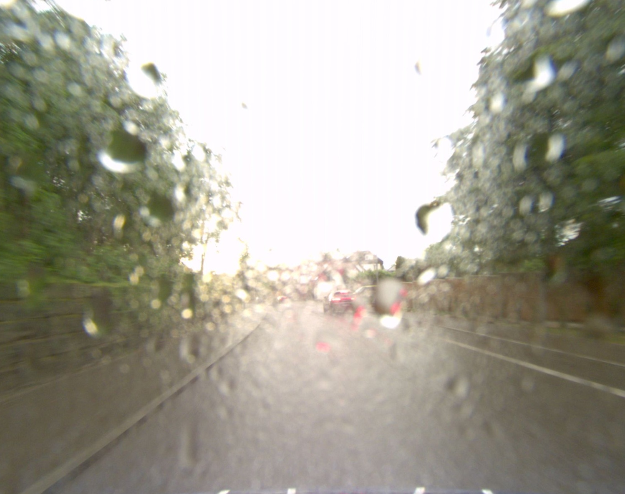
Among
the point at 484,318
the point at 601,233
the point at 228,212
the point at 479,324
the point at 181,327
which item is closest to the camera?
the point at 601,233

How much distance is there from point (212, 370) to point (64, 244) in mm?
4217

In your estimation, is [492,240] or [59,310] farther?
[492,240]

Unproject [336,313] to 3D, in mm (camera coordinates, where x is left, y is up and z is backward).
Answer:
(-1535, -4493, -25035)

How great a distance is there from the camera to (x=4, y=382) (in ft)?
17.4

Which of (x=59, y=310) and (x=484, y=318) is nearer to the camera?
(x=59, y=310)

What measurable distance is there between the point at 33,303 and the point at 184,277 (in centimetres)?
992

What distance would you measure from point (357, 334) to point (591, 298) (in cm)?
732

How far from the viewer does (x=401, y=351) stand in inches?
391

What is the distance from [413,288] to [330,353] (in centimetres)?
1685

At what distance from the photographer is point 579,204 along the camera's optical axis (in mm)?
10451

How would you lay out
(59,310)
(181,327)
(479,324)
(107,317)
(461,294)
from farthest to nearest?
(461,294), (479,324), (181,327), (107,317), (59,310)

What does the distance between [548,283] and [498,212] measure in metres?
2.87

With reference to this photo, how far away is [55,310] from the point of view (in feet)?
22.9

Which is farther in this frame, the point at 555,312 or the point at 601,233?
the point at 555,312

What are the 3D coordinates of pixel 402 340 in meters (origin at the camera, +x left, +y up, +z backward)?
(-2.89, -3.06, -12.14)

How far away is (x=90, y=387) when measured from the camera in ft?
20.3

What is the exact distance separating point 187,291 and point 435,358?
11.0 m

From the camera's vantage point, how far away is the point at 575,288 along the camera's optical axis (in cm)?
1218

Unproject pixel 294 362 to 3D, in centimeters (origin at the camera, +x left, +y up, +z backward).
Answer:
(44, -276, -869)

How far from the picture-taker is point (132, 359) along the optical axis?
9009 mm

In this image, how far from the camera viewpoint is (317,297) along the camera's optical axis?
66266mm

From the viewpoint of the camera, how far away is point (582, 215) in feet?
35.5
